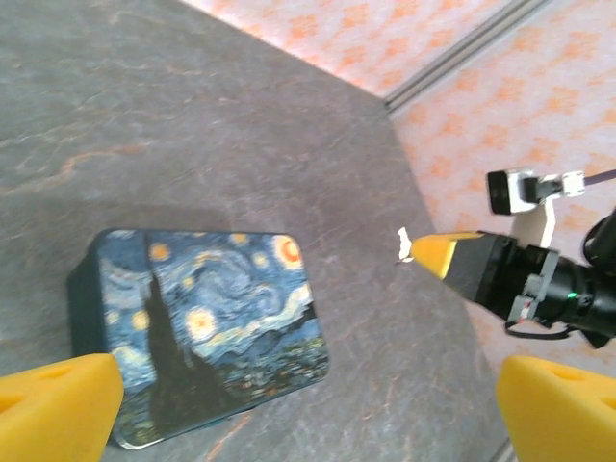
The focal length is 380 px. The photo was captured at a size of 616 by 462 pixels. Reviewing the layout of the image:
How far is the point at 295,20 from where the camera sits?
619 millimetres

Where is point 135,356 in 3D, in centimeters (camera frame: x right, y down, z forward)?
(-9.6, 7.1, 21.6)

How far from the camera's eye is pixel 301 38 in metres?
0.656

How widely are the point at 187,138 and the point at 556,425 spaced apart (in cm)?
40.3

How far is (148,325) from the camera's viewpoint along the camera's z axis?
0.748 feet

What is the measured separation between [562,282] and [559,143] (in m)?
0.493

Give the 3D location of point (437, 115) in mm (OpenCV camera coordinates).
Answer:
(304, -262, 853)

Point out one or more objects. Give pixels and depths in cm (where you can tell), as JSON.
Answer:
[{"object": "box", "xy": [203, 319], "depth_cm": 25.4}, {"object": "key", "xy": [404, 246]}]

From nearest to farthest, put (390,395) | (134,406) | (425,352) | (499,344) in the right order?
(134,406)
(390,395)
(425,352)
(499,344)

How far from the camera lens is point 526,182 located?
321mm

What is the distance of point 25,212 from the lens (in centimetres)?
27.3

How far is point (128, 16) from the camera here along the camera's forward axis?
42.1 centimetres

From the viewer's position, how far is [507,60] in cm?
75.0

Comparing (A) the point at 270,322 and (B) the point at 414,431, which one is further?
(B) the point at 414,431

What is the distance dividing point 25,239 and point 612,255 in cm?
45.2

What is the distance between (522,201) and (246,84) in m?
0.377

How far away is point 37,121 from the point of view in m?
0.305

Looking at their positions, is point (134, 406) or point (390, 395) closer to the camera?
point (134, 406)
